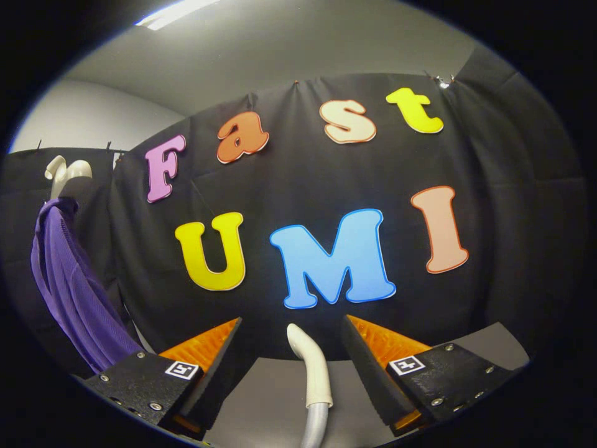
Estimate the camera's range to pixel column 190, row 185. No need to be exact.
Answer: Around 72 cm
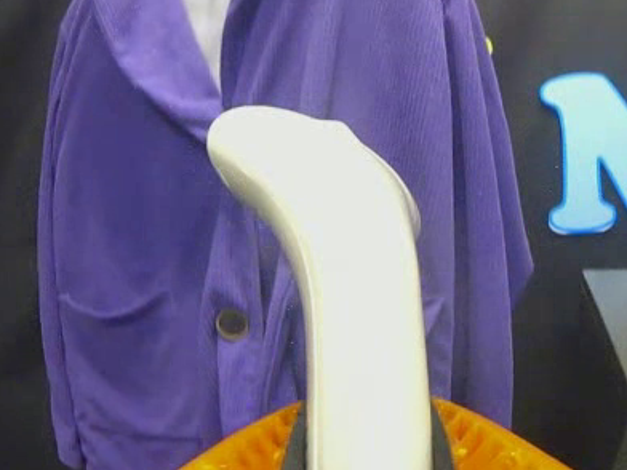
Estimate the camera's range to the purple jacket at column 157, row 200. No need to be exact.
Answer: Around 37 cm
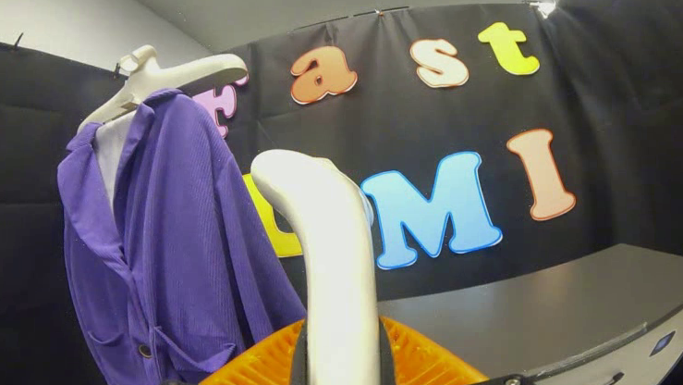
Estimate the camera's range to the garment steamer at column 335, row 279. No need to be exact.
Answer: Around 12 cm
